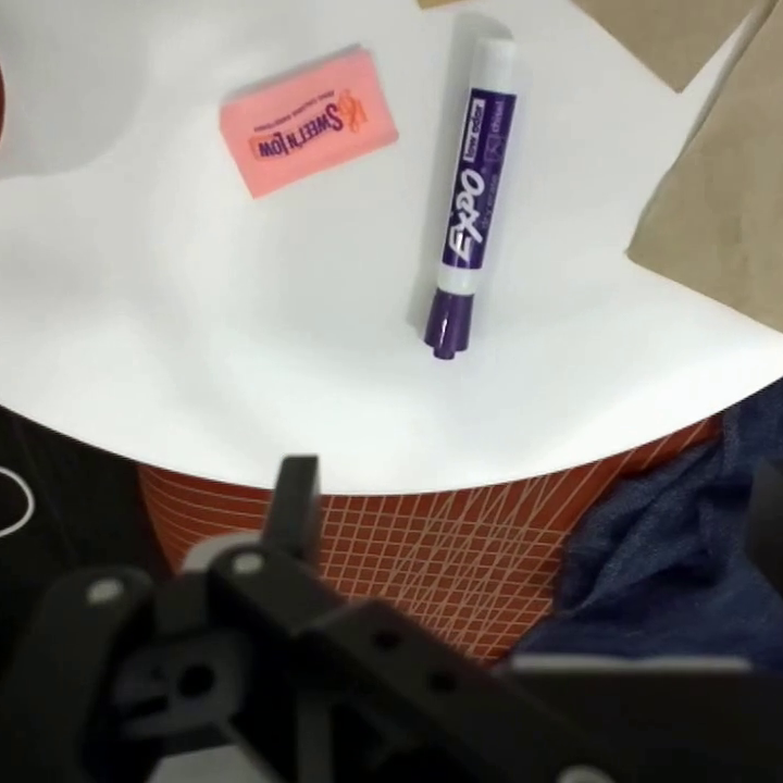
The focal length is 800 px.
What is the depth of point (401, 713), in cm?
8.1
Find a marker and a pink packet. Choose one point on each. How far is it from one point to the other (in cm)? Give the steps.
Marker: pixel (489, 110), depth ≈ 28.8 cm
Pink packet: pixel (306, 123), depth ≈ 29.9 cm
Gap across the image ≈ 6.7 cm
Depth gap = 29.9 − 28.8 = 1.1 cm
Total distance = √(gap across the image² + depth gap²) = √(6.7² + 1.1²) = 6.8 cm
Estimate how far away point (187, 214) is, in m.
0.31
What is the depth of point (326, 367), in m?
0.34
